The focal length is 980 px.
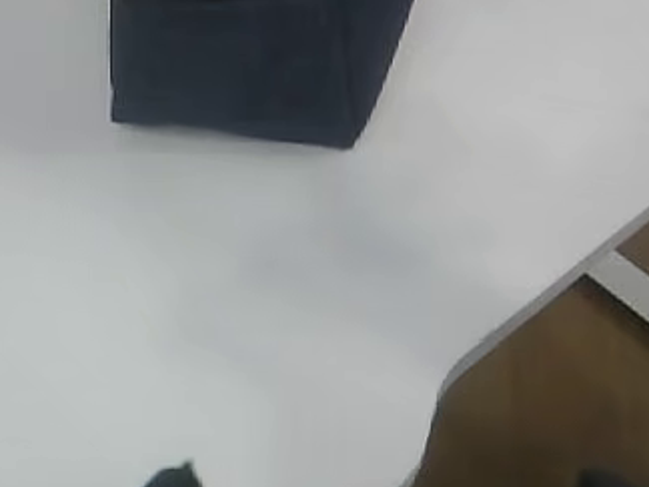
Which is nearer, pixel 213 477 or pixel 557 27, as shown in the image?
pixel 213 477

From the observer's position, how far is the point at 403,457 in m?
0.387

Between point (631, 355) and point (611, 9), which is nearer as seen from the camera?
point (611, 9)

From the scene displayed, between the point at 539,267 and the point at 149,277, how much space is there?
0.176 metres

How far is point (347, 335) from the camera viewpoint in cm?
42.1

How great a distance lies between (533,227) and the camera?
461 millimetres

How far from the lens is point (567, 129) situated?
500mm

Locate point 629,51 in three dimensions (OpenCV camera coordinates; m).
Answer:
(0.167, -0.105, 0.536)

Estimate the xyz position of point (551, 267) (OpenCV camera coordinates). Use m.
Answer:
(0.104, 0.011, 0.447)

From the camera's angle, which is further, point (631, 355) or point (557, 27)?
point (631, 355)

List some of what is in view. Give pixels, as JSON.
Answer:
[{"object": "curved cut-out", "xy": [447, 399]}]

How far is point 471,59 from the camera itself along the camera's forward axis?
53.1 cm

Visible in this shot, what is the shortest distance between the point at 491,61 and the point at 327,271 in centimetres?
16.7

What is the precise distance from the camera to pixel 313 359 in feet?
1.354

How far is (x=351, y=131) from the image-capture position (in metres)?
0.488

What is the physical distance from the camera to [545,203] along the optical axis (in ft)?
1.543

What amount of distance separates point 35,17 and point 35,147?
0.316 ft

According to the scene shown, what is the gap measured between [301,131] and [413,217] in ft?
0.239
